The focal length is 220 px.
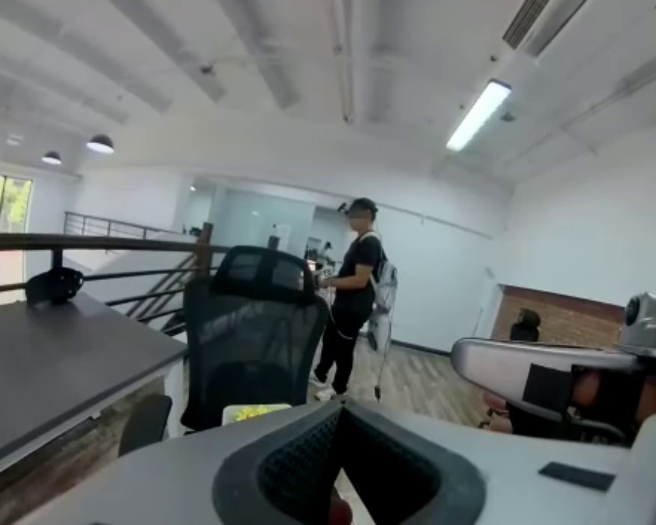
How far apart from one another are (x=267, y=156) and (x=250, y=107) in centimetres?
114.7

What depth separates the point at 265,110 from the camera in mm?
3721

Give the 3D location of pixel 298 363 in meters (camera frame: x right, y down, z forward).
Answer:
(-0.117, 0.383, 0.796)

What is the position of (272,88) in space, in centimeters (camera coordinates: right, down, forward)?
(-84.5, -266.1, 300.1)

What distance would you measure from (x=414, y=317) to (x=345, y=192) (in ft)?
7.50

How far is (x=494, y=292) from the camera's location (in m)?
3.18

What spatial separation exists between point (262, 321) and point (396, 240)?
119.26 inches

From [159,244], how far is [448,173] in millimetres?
3947

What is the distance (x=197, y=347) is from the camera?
658 millimetres

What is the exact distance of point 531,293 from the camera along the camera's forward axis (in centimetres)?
243.2

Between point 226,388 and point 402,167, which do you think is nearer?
point 226,388

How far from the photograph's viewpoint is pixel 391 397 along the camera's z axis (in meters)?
1.86

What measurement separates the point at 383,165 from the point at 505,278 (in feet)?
8.74

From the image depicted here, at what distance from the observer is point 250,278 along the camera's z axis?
74.3cm

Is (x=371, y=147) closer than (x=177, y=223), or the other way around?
(x=371, y=147)

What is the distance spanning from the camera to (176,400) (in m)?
0.65

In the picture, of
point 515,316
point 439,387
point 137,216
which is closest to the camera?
point 439,387

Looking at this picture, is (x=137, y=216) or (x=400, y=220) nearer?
(x=400, y=220)

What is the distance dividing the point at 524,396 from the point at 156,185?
5787 millimetres

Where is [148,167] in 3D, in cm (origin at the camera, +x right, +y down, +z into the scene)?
(-395.5, -219.7, 414.5)

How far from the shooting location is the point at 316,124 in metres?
3.60

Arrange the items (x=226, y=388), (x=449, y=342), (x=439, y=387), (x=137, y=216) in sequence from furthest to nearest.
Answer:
(x=137, y=216)
(x=449, y=342)
(x=439, y=387)
(x=226, y=388)

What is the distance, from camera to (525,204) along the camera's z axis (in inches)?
111.41
